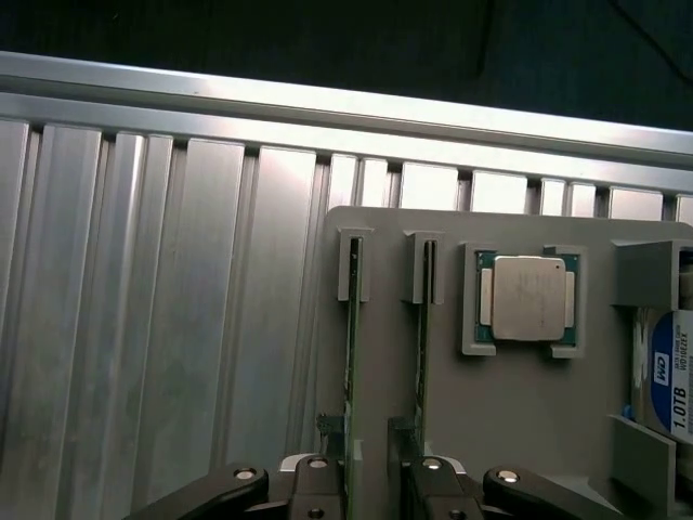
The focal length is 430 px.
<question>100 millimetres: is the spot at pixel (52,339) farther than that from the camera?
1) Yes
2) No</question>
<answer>1</answer>
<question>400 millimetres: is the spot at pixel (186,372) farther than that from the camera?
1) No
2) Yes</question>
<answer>1</answer>
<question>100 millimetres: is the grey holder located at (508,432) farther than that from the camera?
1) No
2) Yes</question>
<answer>2</answer>
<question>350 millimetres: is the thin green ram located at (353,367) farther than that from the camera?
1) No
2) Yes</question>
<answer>1</answer>
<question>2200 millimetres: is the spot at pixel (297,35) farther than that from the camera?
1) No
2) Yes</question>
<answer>1</answer>
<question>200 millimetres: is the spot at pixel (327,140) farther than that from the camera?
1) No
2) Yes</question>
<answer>2</answer>
